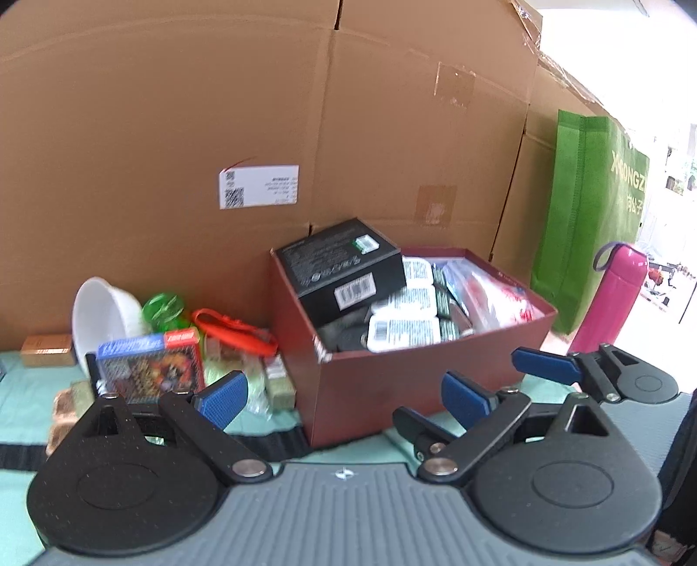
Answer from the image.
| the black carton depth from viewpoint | 28.4 centimeters |
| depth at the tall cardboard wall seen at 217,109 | 24.5 centimeters |
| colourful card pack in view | yep |
